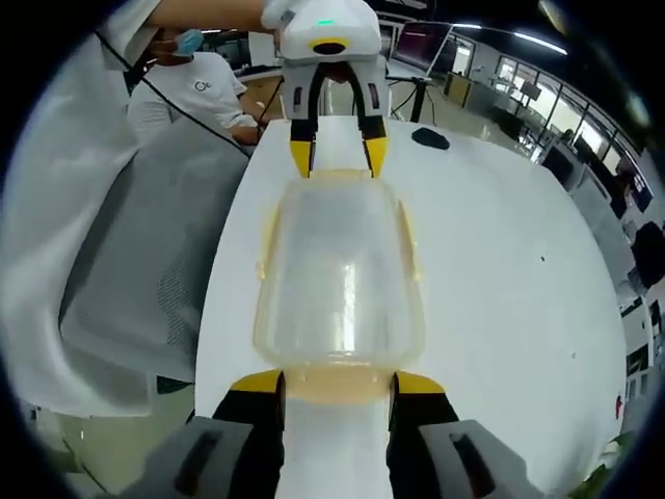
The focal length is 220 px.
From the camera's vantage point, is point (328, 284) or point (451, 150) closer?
point (328, 284)

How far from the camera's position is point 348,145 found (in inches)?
17.05

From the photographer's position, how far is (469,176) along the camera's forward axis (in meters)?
0.40

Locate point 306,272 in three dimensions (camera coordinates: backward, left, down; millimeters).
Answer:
(-199, 25, 7)

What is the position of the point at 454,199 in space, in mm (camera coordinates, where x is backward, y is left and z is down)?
(-353, -227, -125)

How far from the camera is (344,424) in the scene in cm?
18.0

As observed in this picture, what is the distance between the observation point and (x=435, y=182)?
0.38 meters

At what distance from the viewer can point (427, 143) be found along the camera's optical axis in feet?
1.48

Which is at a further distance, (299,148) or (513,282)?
(513,282)

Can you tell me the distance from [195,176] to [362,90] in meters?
0.29

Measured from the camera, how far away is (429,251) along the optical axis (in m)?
0.29

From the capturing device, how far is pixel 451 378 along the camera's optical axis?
201 mm

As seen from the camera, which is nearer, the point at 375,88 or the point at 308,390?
the point at 308,390

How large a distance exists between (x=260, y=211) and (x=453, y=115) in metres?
4.08

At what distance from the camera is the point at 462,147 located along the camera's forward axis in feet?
1.58

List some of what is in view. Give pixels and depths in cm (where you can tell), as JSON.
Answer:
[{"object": "container", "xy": [338, 270], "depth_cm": 19.8}, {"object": "seated person", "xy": [197, 88]}]

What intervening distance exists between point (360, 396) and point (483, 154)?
2.296ft

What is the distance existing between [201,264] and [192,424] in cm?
29.2
